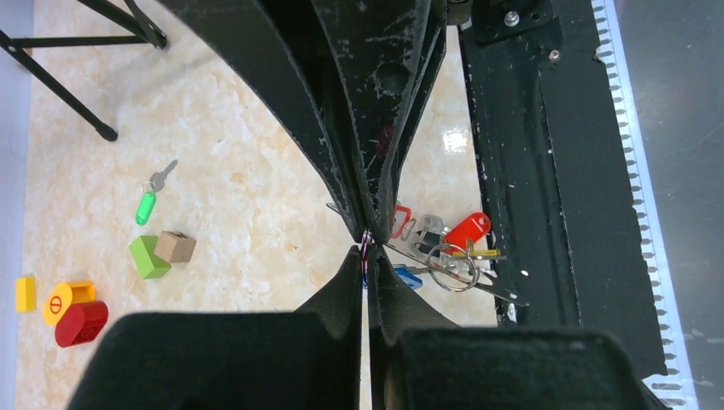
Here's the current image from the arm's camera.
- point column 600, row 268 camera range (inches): 11.8
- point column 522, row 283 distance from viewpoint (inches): 12.7
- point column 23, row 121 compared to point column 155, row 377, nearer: point column 155, row 377
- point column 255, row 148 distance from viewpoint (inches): 17.3
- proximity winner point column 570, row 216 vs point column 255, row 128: point column 570, row 216
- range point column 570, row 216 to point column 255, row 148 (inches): 13.4
